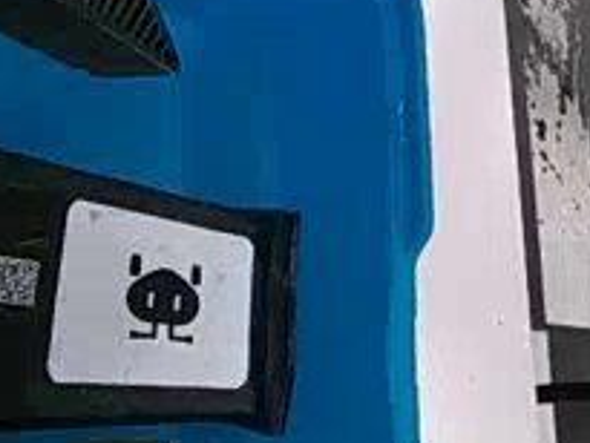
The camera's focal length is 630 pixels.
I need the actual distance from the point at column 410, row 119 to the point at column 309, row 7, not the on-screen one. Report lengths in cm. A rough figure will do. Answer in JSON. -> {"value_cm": 6}
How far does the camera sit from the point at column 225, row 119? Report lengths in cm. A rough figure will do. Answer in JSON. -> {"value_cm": 28}
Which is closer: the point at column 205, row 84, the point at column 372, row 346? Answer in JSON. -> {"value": "point at column 372, row 346"}
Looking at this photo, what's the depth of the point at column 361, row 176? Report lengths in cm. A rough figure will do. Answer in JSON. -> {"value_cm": 25}
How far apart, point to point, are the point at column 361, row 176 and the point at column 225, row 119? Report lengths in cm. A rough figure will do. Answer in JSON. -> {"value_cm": 7}
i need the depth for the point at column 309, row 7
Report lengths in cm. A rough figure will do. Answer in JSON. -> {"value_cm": 27}
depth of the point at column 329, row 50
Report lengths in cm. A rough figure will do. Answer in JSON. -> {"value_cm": 27}
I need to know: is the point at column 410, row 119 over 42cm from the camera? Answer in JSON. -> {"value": false}
